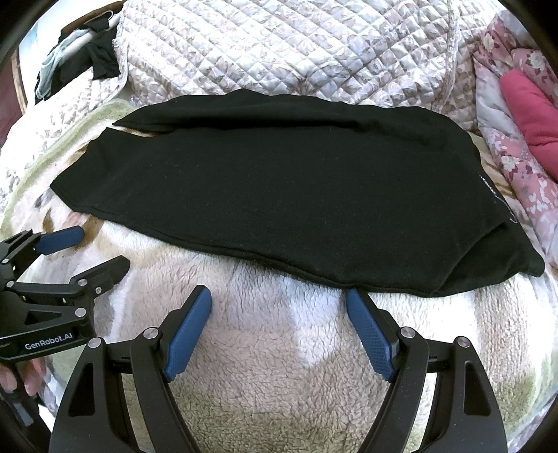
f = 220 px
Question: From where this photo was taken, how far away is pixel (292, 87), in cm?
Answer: 34.2 centimeters.

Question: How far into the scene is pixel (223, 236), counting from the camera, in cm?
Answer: 13.4 centimeters.

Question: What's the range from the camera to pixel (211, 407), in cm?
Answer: 7.4 centimeters.

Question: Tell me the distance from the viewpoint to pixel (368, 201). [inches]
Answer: 5.7 inches.

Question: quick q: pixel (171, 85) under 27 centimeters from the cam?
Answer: No.

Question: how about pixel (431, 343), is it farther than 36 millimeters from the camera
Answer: Yes.

